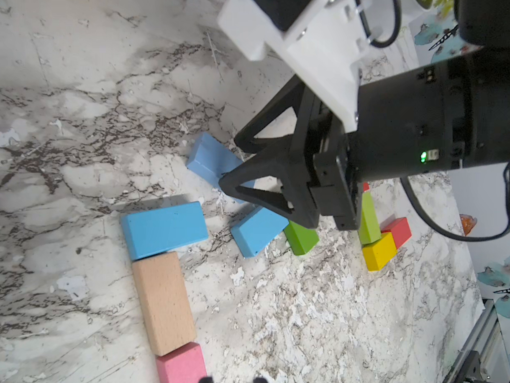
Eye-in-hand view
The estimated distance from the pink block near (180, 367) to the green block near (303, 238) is 16.1 centimeters.
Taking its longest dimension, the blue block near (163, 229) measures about 6.0 centimeters.
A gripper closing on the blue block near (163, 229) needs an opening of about 2.8 centimeters.
